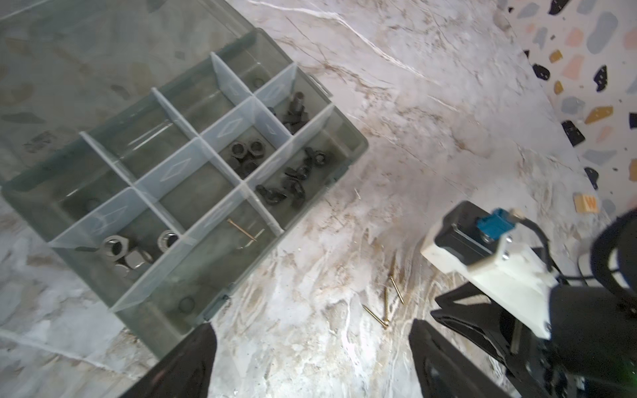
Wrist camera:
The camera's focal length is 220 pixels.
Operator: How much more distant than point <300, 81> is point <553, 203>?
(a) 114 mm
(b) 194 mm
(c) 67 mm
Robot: a
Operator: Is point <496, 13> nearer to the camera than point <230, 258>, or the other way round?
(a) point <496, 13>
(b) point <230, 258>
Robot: b
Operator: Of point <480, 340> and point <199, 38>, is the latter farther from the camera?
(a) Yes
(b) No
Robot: a
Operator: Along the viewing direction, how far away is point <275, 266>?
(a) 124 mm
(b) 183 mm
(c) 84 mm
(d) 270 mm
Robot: d
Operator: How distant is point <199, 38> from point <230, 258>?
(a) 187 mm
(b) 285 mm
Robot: b
